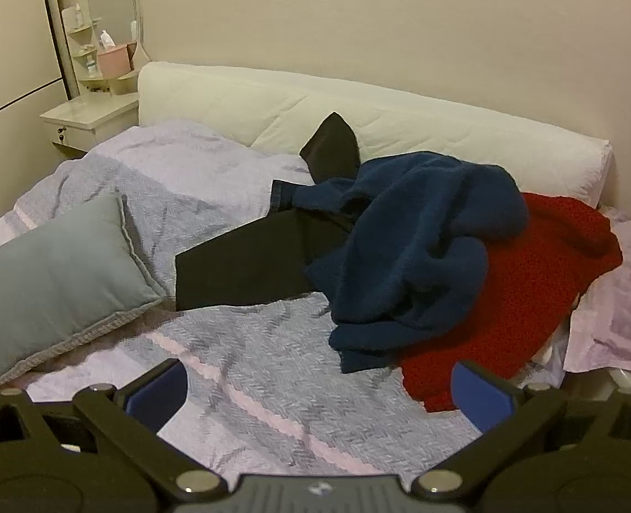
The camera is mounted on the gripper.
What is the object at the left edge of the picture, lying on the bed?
A grey-green pillow
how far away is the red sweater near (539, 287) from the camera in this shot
About 582 mm
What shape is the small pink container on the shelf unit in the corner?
Roughly box-shaped
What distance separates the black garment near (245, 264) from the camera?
About 762 mm
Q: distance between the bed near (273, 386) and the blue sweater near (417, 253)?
About 287 mm
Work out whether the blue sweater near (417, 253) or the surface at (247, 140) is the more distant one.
The surface at (247, 140)
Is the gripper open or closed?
The gripper is open, with a wide gap between its two fingers.
